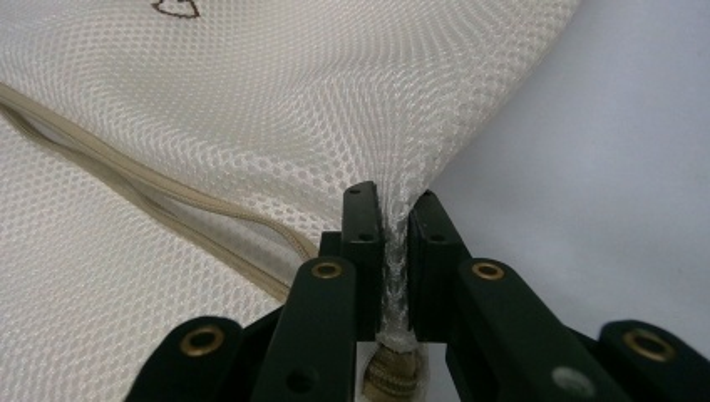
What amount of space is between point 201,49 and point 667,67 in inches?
8.33

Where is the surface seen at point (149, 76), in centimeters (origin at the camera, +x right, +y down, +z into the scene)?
(-10.1, -6.1, 17.8)

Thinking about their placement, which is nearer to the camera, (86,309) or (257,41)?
(86,309)

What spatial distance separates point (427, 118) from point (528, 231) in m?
0.057

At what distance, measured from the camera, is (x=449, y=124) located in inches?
4.00

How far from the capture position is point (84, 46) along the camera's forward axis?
18.4 cm

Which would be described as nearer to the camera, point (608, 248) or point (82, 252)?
point (608, 248)

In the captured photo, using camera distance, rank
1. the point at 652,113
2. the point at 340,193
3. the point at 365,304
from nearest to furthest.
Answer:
the point at 365,304
the point at 340,193
the point at 652,113

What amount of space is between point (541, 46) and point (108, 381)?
175 mm

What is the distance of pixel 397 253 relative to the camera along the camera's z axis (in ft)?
0.292

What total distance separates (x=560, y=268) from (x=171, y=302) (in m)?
0.134

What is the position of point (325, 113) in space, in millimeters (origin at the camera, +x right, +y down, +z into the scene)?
(-11, -35, 145)

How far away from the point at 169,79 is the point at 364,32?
0.321 ft

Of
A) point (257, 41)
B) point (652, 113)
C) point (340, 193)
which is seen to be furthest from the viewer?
point (257, 41)

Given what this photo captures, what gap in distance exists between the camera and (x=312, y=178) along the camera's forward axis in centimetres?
12.2

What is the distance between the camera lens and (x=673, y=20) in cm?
15.8

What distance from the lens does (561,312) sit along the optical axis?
0.116 meters

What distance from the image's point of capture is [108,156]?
0.166m

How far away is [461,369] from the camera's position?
0.227 ft

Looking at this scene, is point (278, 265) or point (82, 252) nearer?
point (278, 265)

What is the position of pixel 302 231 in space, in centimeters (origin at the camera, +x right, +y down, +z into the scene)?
(-1.7, 1.0, 12.0)

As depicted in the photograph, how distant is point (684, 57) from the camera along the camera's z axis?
149mm

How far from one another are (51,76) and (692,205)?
0.281 meters
